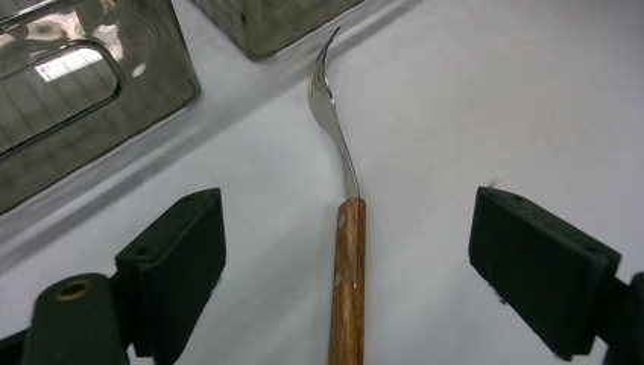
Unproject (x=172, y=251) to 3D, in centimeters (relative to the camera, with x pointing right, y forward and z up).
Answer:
(-3.1, 6.9, -1.4)

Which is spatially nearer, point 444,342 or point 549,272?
point 549,272

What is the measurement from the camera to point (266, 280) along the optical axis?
0.488ft

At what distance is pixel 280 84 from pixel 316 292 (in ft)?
0.386

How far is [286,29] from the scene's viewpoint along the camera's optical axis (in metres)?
0.189

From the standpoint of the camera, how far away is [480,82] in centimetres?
20.6

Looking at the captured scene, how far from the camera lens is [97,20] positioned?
115 mm

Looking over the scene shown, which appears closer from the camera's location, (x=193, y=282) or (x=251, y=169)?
(x=193, y=282)

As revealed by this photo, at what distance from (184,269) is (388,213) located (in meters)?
0.113

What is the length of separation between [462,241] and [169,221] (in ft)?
0.452

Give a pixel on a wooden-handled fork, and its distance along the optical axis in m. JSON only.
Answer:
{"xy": [345, 257], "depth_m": 0.146}

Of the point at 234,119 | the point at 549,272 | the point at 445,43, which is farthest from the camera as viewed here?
the point at 445,43

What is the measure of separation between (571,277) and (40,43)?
0.162m

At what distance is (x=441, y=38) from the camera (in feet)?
0.717

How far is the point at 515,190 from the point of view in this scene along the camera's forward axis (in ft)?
0.582

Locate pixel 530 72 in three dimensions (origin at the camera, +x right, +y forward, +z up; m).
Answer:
(0.136, 0.213, 0.072)

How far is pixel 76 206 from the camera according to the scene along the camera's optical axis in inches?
6.09

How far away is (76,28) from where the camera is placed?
0.112 metres
